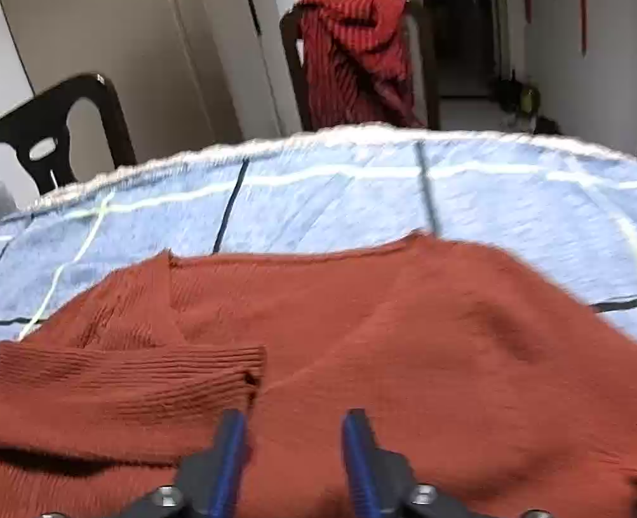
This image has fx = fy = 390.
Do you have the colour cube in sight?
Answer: No.
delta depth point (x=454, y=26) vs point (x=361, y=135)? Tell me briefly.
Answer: by 98.8 inches
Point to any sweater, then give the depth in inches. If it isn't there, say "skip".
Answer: (x=422, y=380), 6.6 inches
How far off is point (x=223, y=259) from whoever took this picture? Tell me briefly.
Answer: Somewhere near 10.8 inches.
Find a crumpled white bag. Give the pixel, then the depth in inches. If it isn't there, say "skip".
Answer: skip
